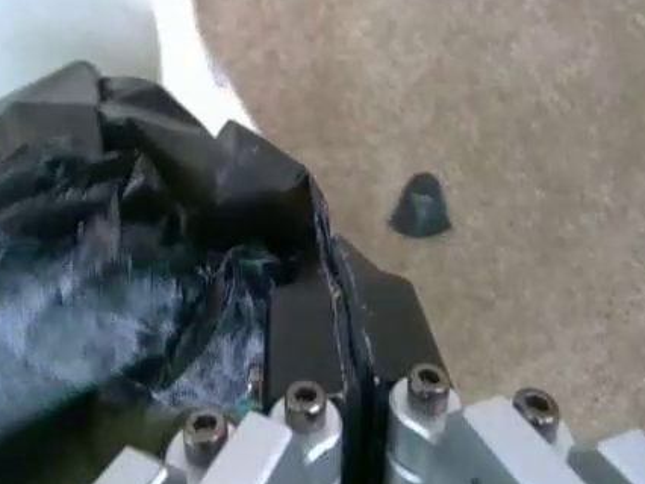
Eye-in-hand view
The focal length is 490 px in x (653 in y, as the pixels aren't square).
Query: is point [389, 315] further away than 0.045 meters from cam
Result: yep
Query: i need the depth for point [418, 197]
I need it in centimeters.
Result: approx. 40.7 centimeters
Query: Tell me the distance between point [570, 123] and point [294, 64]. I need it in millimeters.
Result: approx. 244 millimeters
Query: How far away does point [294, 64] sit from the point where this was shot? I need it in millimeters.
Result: approx. 489 millimeters
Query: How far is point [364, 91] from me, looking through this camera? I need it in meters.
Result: approx. 0.453 meters
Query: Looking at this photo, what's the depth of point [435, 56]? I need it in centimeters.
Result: approx. 43.6 centimeters
